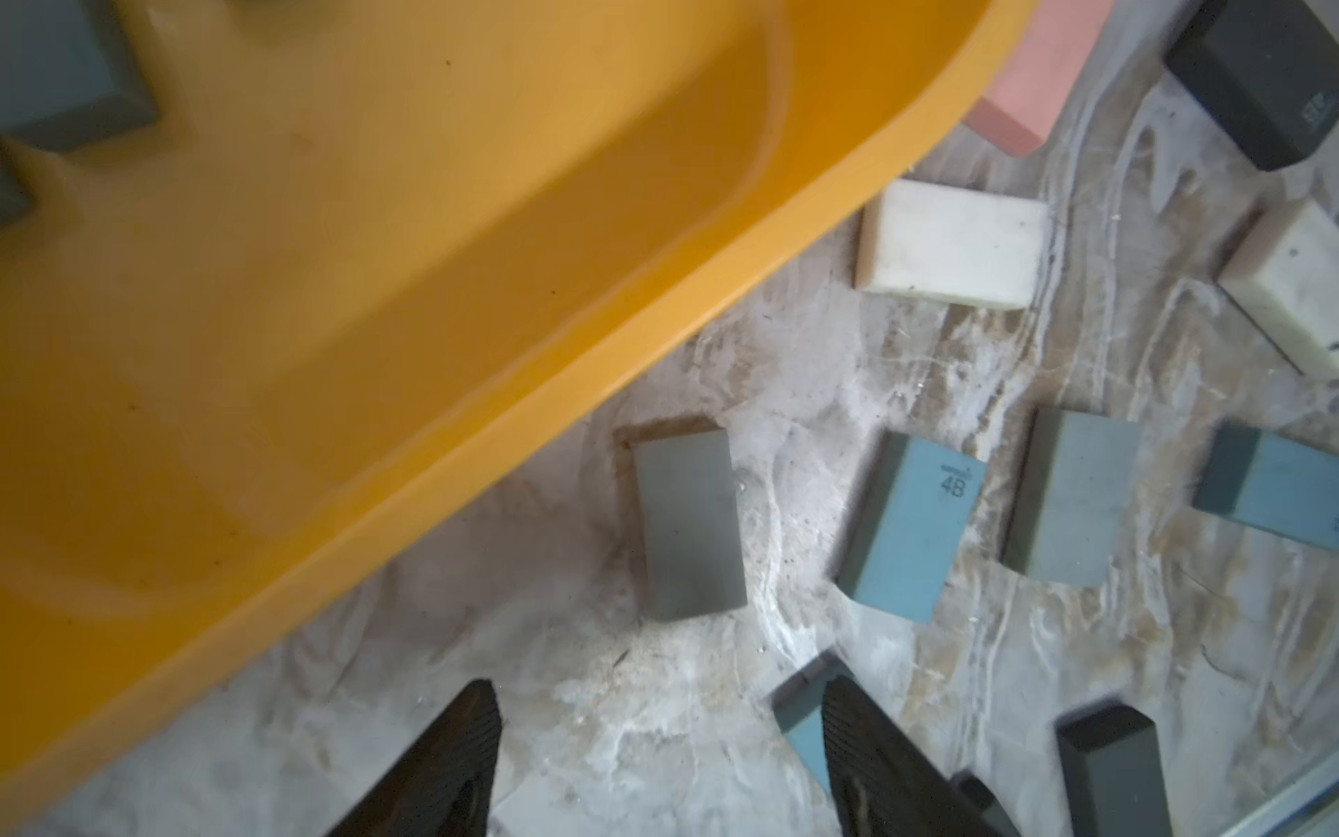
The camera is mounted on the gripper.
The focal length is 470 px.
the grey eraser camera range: 11.8 cm.
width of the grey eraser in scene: 2.4 cm.
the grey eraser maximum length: 4.3 cm.
